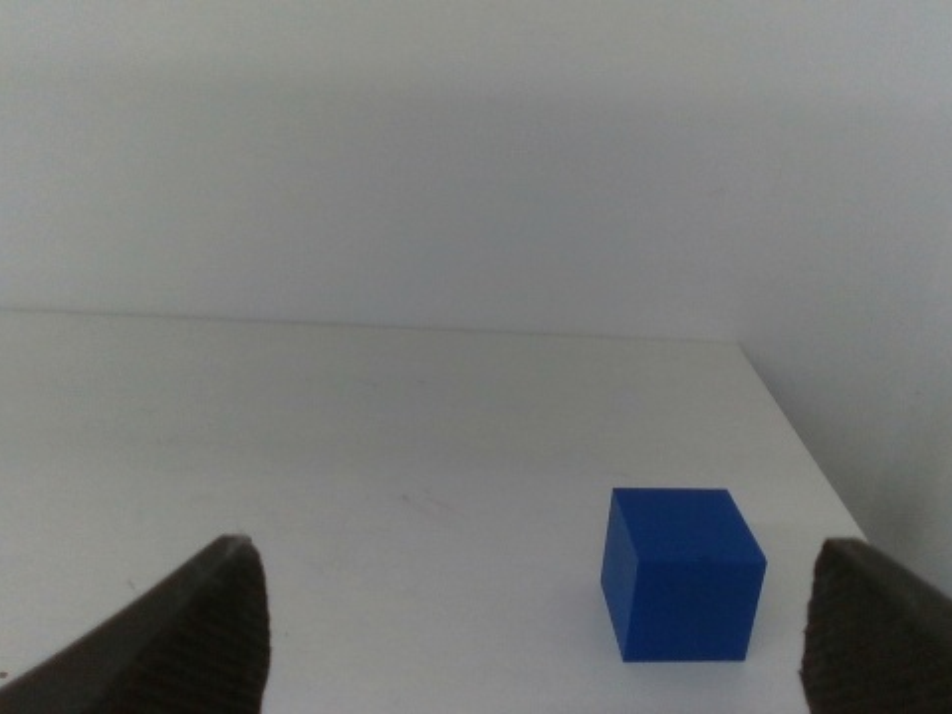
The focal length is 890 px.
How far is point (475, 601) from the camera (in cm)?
38.5
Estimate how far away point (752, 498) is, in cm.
47.2
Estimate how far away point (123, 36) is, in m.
0.573
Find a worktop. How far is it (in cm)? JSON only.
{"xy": [260, 437], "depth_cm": 50.5}
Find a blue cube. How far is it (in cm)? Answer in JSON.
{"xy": [679, 572], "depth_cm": 33.3}
